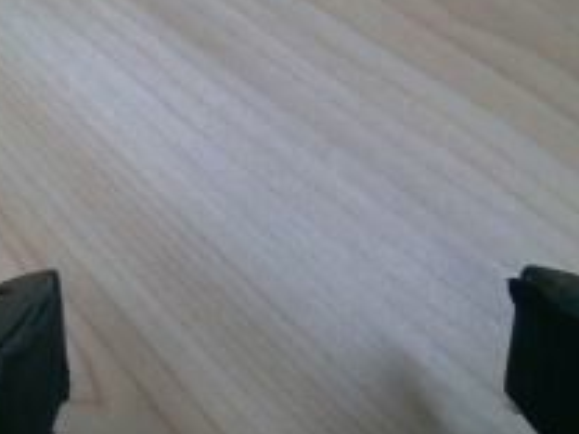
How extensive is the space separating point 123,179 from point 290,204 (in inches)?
1.41

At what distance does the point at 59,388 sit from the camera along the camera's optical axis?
8.3 centimetres

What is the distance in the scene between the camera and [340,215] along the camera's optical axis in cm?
13.1

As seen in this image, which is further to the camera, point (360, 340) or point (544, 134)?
point (544, 134)

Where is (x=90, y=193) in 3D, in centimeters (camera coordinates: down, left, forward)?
(-0.5, 4.2, 12.4)

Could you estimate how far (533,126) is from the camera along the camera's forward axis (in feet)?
0.48

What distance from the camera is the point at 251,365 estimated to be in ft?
0.38

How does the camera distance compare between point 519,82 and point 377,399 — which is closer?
point 377,399

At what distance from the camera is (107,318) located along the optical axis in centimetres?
11.5

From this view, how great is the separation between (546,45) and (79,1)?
0.370 ft

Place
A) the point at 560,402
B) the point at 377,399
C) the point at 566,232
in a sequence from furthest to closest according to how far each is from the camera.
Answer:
1. the point at 566,232
2. the point at 377,399
3. the point at 560,402

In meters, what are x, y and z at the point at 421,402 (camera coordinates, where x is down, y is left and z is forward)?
(0.036, -0.026, 0.119)

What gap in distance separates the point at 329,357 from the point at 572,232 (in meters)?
0.06

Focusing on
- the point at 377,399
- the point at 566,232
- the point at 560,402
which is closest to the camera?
the point at 560,402

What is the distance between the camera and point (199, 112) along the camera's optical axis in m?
0.14

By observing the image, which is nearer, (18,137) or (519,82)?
(18,137)

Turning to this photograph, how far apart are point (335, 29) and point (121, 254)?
0.244 ft

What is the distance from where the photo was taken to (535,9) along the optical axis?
16.0 cm

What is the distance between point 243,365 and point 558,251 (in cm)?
7.3

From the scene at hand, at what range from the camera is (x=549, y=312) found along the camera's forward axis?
3.33 inches

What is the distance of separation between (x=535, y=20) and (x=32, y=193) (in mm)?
127

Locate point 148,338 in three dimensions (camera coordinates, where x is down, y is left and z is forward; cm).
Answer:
(2.4, 2.7, 11.5)

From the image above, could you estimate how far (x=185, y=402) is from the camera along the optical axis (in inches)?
4.38
